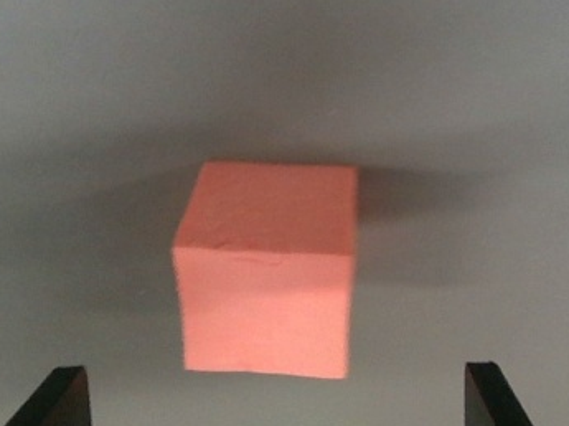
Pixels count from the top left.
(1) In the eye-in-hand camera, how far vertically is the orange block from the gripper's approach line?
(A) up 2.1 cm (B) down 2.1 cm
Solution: A
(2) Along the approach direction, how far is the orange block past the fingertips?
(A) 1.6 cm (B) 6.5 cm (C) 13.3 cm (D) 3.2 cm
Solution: B
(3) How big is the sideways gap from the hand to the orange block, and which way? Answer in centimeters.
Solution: Left 0.7 cm.
